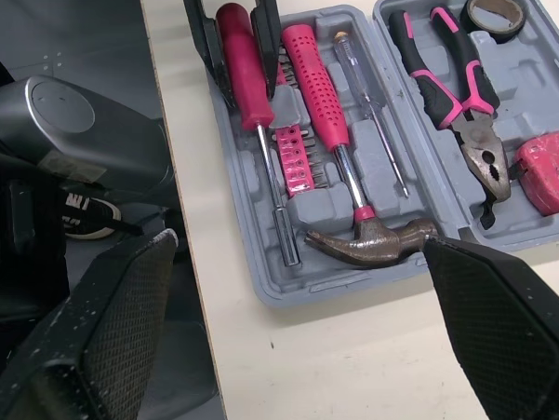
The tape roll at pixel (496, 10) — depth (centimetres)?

Maybe 27.8 centimetres.

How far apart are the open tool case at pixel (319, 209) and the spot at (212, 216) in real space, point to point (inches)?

The distance is about 2.7 inches.

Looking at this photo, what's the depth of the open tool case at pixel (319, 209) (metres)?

Its depth is about 0.217 metres.

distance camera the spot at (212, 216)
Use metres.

Maybe 0.235 metres.

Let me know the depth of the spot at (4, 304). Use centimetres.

Close to 26.2 centimetres.

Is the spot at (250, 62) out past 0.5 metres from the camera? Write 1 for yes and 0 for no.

0

